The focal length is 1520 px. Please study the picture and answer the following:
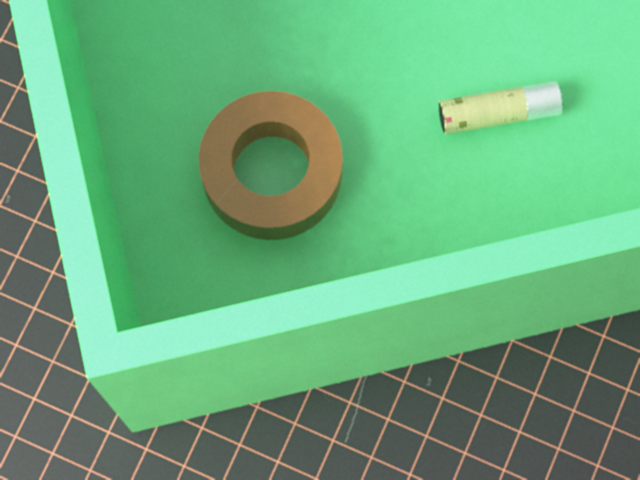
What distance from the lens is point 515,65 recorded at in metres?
0.649

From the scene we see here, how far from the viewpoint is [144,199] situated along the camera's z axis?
0.634 meters

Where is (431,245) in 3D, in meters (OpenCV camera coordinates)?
(0.046, 0.002, 0.628)

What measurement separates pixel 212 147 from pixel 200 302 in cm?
6.4

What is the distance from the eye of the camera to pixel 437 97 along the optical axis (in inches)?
25.41

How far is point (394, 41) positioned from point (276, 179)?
0.080m

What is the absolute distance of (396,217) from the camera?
63.1 cm

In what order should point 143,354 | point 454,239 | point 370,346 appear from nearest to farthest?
point 143,354 → point 370,346 → point 454,239

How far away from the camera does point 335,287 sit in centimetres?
50.3

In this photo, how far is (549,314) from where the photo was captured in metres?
0.585

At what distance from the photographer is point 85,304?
0.502m

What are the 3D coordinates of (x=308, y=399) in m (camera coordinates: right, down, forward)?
(-0.005, 0.065, 0.615)

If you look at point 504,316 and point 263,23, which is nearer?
point 504,316

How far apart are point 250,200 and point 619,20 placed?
18.1cm

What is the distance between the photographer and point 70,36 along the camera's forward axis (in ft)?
1.997

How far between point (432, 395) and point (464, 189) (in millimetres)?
87

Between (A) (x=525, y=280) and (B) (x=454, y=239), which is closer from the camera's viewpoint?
(A) (x=525, y=280)

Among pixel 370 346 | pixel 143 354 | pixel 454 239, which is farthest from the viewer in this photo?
pixel 454 239

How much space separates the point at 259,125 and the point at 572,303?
149 millimetres

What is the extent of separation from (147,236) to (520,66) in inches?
6.86

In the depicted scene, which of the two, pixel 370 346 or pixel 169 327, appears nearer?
pixel 169 327

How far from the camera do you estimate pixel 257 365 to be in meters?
0.543

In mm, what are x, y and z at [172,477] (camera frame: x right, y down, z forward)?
(-59, 95, 607)
